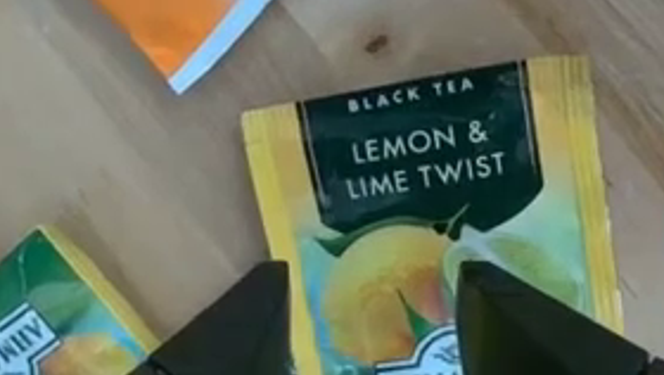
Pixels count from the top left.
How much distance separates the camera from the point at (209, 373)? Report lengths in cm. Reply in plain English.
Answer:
Roughly 7.1 cm from the viewpoint.
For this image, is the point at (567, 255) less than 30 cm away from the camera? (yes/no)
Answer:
Yes
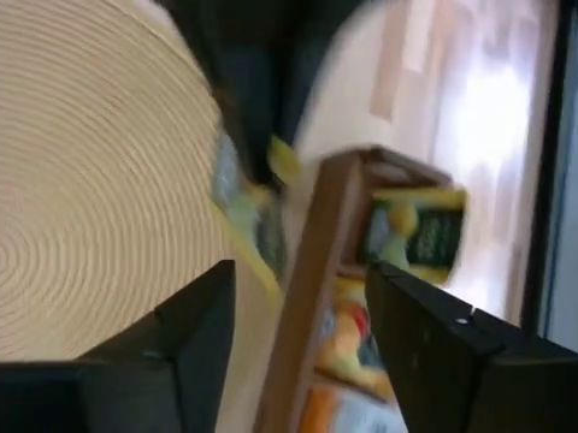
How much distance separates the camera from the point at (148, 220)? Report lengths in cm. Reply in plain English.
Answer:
Roughly 25.7 cm from the viewpoint.
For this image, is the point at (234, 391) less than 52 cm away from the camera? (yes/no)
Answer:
Yes
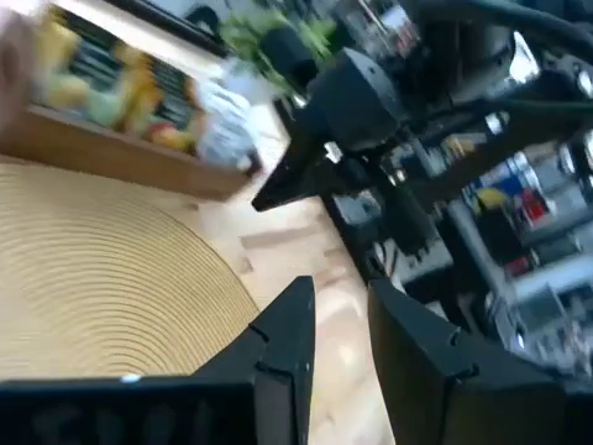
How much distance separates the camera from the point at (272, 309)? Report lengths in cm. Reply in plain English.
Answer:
Roughly 8.5 cm from the viewpoint.
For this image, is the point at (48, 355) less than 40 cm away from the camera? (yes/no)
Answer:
Yes
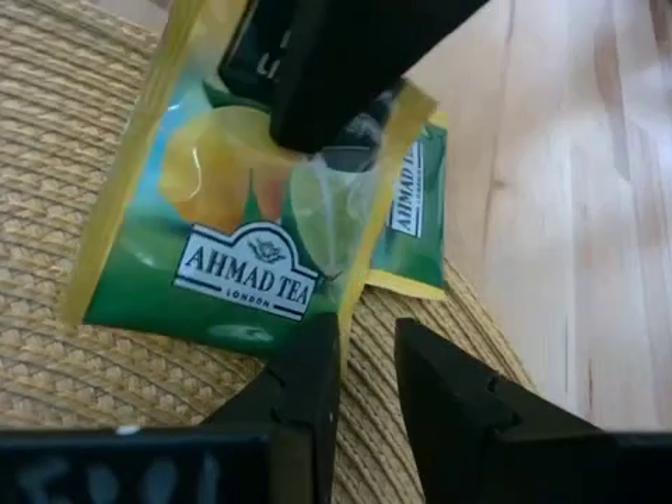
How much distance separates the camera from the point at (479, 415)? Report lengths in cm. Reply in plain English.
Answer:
Roughly 6.3 cm from the viewpoint.
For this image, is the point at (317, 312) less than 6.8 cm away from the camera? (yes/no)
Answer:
No
